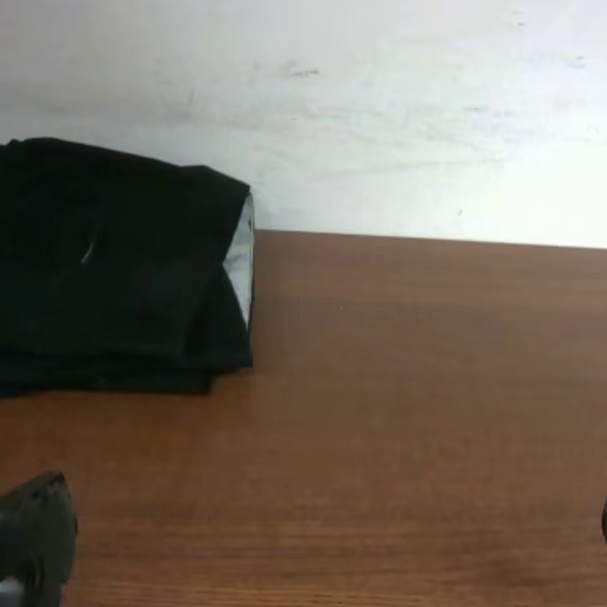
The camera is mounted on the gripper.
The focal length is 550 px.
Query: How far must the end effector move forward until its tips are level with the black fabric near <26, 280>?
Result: 286 mm
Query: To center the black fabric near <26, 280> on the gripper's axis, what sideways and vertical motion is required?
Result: left 229 mm and down 84 mm
